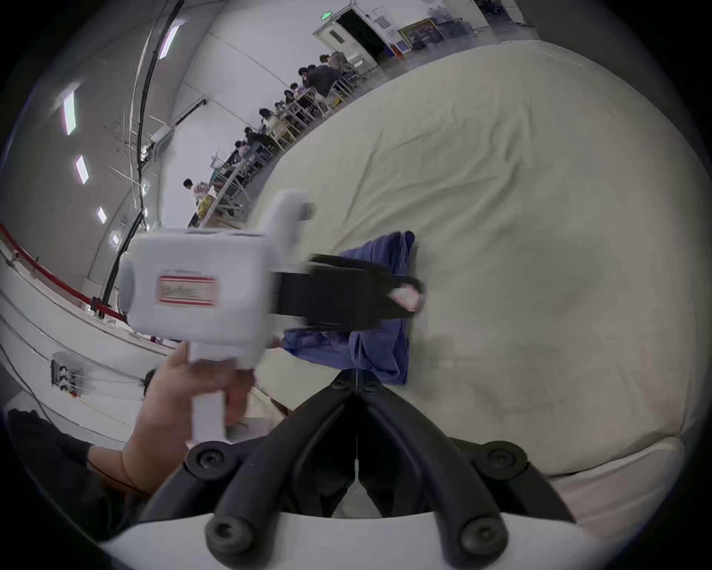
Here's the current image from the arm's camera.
Prompt: the depth at the surface at column 491, row 304? Tell me briefly.
Response: Close to 8 in.

Prompt: Tell me if the surface at column 360, row 202 is nearer to the camera than 11 in. True or false?
Response: false

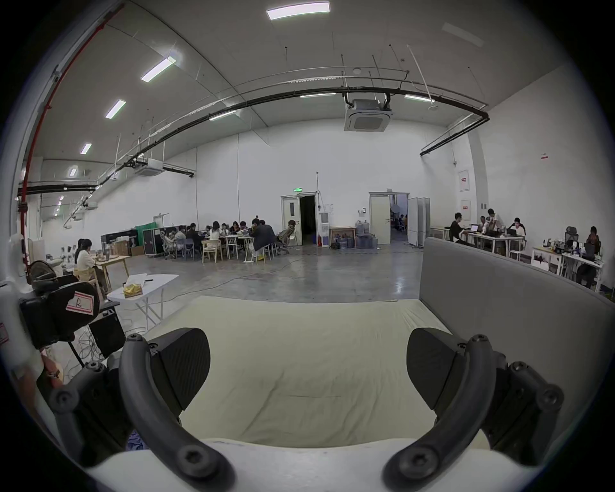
Prompt: the depth at the surface at column 259, row 104? Tell me briefly.
Response: Close to 198 in.

Prompt: Tell me if the surface at column 276, row 215 is nearer to the camera than 700 in. True or false?
Response: true

